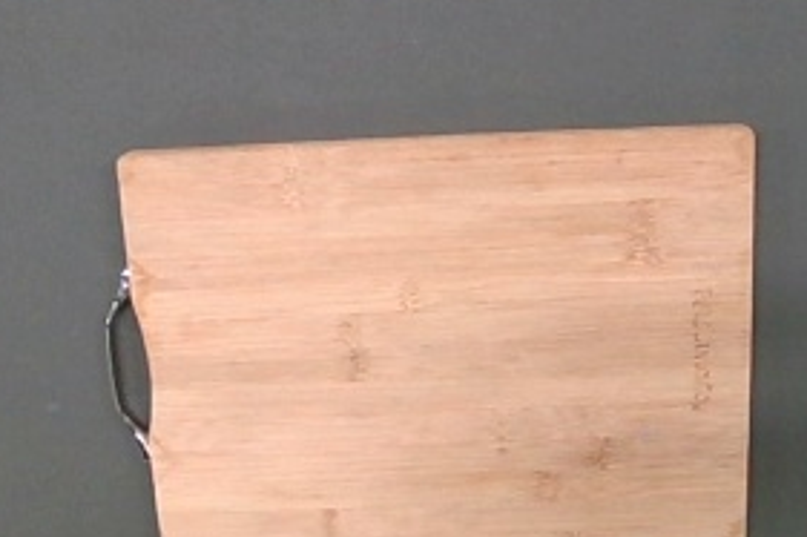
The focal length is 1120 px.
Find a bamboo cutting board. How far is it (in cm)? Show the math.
Pixel: (435, 348)
Edge pixels: (151, 361), (748, 337)
Size in the image = √((748 − 151)² + (361 − 337)²) = 597 px
True size ≈ 32.2 cm
Distance from the camera = focal length × true size ÷ size in the image = 1120 × 32.2 ÷ 597 = 60.4 cm
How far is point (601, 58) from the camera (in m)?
0.576
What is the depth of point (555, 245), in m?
0.585
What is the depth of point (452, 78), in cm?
58.0
